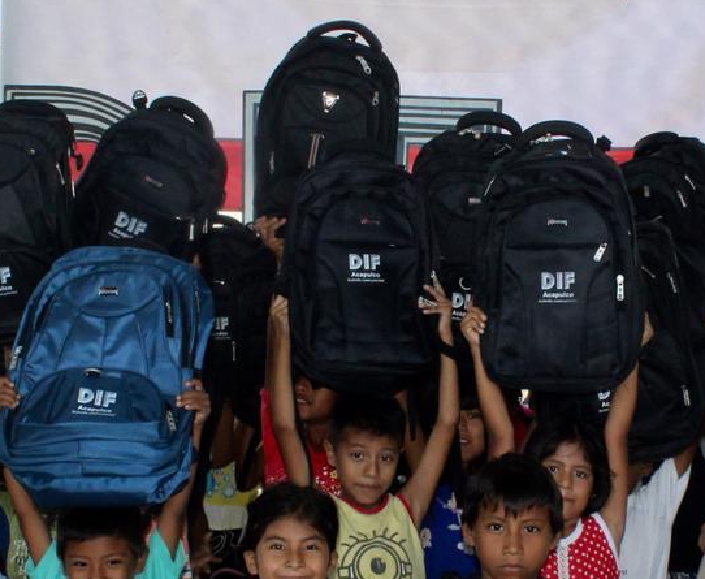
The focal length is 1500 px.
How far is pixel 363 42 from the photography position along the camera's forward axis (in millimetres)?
5568

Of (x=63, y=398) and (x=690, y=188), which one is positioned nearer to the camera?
(x=63, y=398)

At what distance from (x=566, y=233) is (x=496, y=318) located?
11.5 inches

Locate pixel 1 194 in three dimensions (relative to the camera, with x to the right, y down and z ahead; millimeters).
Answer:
(-928, -249, 4055)

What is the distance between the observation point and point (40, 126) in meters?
4.20

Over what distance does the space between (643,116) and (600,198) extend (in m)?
2.76

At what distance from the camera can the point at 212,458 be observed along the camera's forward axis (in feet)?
16.0

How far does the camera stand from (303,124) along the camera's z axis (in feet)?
15.7

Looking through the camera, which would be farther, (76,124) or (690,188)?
(76,124)

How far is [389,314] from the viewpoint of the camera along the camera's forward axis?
13.4 feet

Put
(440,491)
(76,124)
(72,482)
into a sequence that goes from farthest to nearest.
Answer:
(76,124)
(440,491)
(72,482)

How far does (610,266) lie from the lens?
3.93 meters

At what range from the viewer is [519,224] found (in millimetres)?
3998

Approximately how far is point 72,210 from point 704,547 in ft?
6.57

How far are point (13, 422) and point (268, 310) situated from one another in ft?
3.11

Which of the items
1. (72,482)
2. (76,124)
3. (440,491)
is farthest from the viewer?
(76,124)

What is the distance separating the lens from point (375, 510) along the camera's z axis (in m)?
4.01

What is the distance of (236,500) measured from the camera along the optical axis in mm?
4983

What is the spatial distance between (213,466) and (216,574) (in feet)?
3.01

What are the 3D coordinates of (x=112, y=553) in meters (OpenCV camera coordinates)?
(-0.57, 0.63, 3.57)

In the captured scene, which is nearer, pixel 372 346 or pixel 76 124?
pixel 372 346

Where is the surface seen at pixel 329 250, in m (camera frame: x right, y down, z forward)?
(-0.06, -0.11, 4.10)

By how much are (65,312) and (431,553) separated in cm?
131
